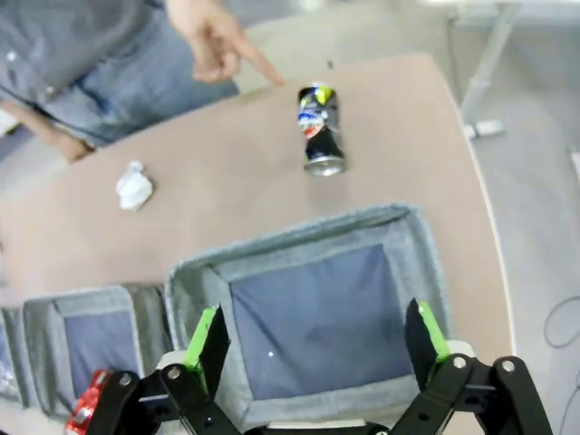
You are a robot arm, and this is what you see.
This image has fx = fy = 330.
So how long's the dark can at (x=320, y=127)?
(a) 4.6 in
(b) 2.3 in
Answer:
a
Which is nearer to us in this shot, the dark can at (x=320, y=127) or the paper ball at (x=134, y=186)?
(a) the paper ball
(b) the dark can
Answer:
b
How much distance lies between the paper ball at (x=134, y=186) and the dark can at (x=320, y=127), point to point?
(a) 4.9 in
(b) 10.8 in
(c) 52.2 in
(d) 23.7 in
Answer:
b
